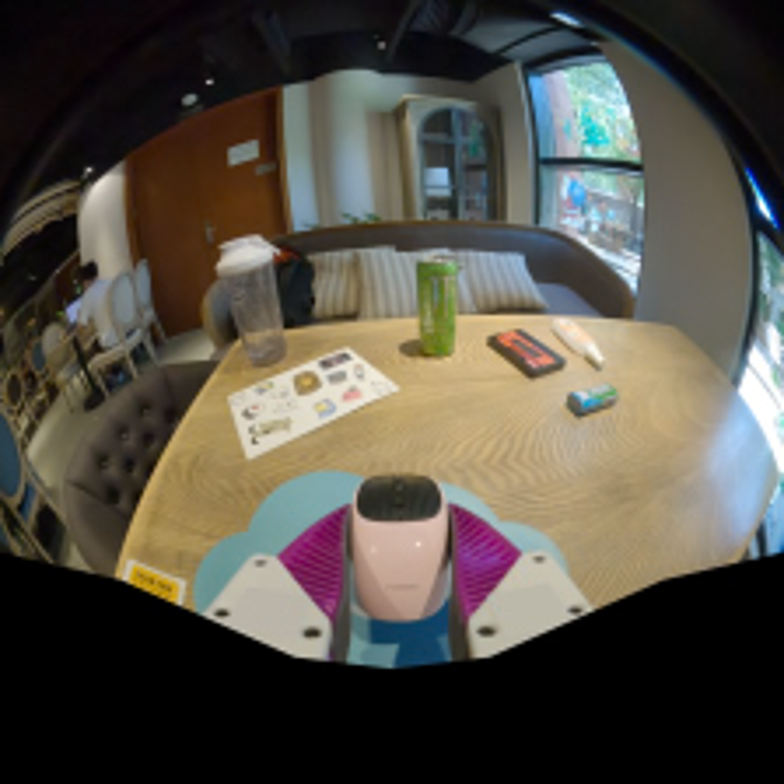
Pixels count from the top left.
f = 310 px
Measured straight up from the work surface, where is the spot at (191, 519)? around 0.0 centimeters
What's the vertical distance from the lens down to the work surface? around 24.6 centimeters
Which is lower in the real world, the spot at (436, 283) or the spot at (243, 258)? the spot at (436, 283)
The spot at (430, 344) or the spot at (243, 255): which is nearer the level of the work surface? the spot at (430, 344)
